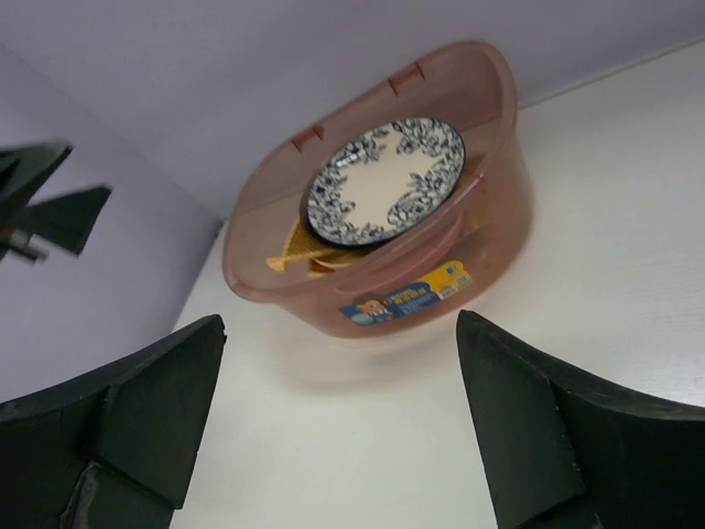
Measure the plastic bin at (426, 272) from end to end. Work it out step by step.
Actual span ≈ 31.1 cm
Opposite edges: (251, 299), (514, 135)
Apparent span = sqrt((514 - 251)^2 + (299 - 135)^2) = 310 px
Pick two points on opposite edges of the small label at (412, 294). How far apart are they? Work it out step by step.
Actual span ≈ 13.8 cm
Opposite edges: (351, 318), (468, 273)
Apparent span = sqrt((468 - 351)^2 + (318 - 273)^2) = 125 px
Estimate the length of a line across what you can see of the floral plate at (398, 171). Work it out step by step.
Actual span ≈ 21.9 cm
Opposite edges: (311, 231), (458, 133)
Apparent span = sqrt((458 - 311)^2 + (231 - 133)^2) = 177 px
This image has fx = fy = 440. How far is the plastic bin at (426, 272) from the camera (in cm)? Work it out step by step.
Depth = focal length * actual span / apparent span = 440 * 31.1 / 310 = 44.1 cm
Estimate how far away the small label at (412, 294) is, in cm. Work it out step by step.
Depth = focal length * actual span / apparent span = 440 * 13.8 / 125 = 48.6 cm
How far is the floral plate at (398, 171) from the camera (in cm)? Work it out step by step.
Depth = focal length * actual span / apparent span = 440 * 21.9 / 177 = 54.4 cm
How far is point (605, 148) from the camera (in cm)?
51.7
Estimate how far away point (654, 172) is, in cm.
45.8
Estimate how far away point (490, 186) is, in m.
0.402
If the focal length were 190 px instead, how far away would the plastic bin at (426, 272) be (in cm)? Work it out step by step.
Depth = focal length * actual span / apparent span = 190 * 31.1 / 310 = 19.1 cm
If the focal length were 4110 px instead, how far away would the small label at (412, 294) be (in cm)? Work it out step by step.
Depth = focal length * actual span / apparent span = 4110 * 13.8 / 125 = 453.7 cm
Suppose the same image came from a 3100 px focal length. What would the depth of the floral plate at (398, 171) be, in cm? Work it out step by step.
Depth = focal length * actual span / apparent span = 3100 * 21.9 / 177 = 383.6 cm
